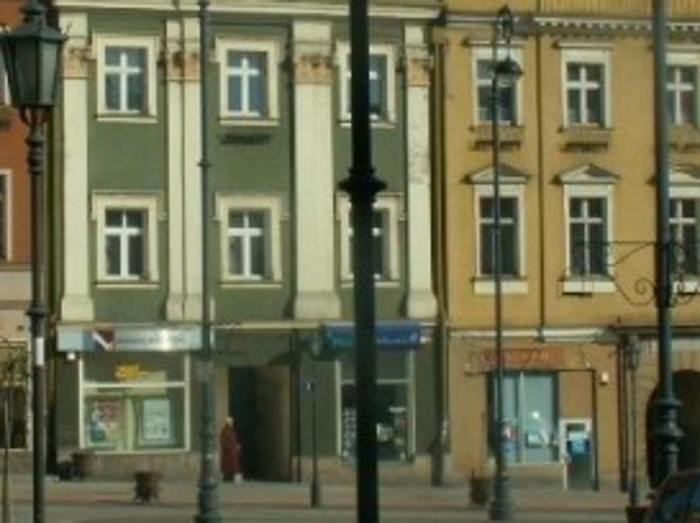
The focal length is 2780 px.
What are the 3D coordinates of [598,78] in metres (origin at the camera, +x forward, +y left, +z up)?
(64.00, -5.73, 4.22)

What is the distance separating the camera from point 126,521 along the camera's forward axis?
150 ft

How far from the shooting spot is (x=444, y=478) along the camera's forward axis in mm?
61682

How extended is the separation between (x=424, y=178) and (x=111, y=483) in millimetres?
9932

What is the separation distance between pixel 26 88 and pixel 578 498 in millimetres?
40237

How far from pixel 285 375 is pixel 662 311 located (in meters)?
34.4

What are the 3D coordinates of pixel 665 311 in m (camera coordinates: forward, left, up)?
(27.71, -3.13, -0.49)

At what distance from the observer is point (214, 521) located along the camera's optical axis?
4056cm

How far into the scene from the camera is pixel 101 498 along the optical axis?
53.5 meters

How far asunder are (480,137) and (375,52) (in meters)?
3.18

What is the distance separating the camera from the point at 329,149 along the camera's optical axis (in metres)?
61.8

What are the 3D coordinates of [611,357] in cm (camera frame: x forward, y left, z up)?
(6359, -595, -218)

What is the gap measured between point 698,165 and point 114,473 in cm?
1551

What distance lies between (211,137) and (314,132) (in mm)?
2552

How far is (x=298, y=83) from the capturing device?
61.5m

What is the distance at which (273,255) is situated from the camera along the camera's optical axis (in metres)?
61.6

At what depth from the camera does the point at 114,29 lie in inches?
2356

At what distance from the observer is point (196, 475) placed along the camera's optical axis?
59.9 metres
